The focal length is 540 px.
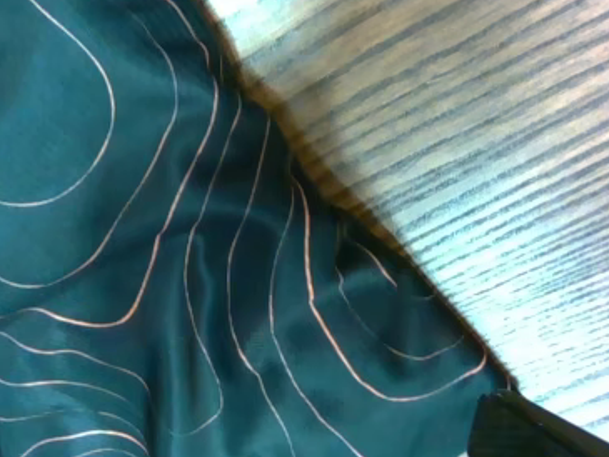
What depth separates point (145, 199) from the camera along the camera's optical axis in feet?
0.499

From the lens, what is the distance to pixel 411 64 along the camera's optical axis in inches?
5.90

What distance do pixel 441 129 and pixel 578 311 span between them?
77 mm

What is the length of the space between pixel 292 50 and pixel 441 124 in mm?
46

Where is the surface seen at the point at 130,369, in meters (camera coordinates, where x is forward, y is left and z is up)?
(0.176, 0.058, -0.048)

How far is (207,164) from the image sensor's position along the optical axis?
5.91 inches

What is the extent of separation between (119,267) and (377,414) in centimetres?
9.6

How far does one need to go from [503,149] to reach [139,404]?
141mm

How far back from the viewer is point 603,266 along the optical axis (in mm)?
178

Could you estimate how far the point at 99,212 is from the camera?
15.1 centimetres

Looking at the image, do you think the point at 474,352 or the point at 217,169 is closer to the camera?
the point at 217,169

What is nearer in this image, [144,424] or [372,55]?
[372,55]

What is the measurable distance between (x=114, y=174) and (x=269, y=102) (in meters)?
0.049

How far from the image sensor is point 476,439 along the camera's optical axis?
102 mm

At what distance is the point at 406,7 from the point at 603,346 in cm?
12.7

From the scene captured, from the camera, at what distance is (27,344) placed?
17.0 cm

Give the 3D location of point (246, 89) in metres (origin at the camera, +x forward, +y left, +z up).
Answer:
(0.153, 0.017, 0.040)

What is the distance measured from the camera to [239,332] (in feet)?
0.566

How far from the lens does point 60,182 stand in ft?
0.480

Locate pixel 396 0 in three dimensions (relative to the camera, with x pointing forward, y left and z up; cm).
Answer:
(14.3, -2.3, 5.8)
